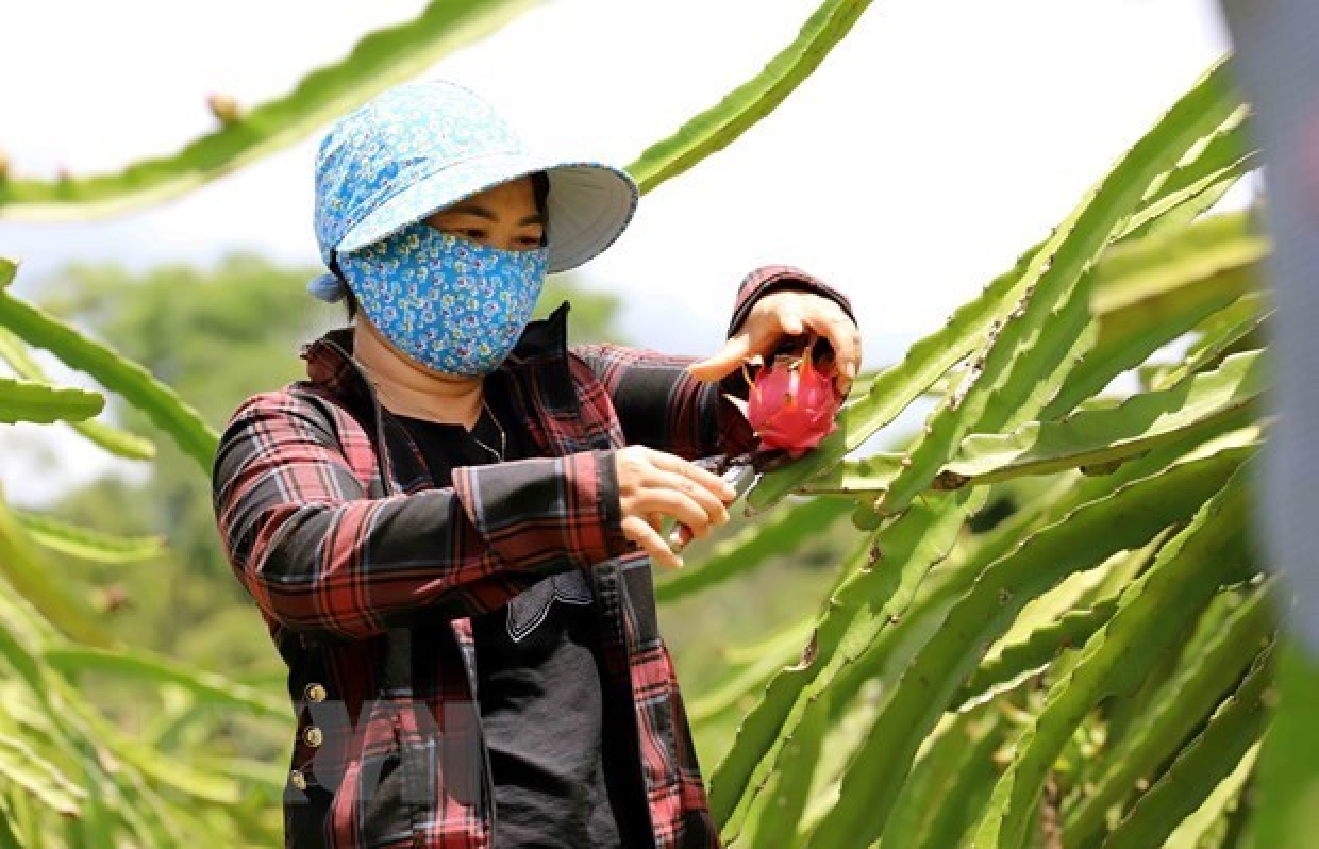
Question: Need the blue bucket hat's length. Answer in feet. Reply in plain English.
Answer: Estimated 0.9 ft.

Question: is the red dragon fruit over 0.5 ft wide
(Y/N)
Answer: N.

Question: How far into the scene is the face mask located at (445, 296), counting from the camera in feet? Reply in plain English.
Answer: It's about 9.5 ft away.

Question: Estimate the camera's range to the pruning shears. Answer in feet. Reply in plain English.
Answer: 9.5 ft, roughly.

